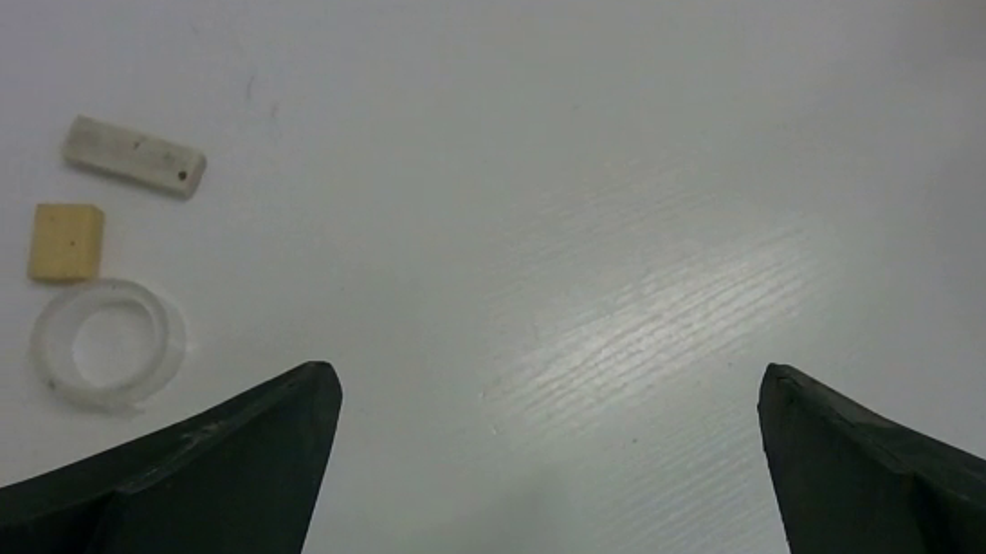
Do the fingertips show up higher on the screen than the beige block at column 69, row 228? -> No.
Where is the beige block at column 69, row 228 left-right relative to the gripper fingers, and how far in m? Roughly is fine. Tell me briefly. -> I'd say 0.20 m to the left.
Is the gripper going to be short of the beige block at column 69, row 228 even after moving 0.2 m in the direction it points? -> No.
